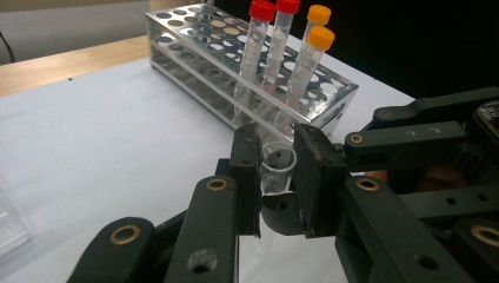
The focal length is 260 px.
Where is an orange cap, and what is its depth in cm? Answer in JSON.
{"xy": [321, 37], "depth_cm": 20.5}
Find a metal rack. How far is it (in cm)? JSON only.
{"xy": [197, 34], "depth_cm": 28.7}
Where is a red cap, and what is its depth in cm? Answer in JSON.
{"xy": [265, 14], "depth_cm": 21.1}
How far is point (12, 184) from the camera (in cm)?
20.3
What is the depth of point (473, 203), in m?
0.088
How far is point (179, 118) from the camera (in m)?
0.293
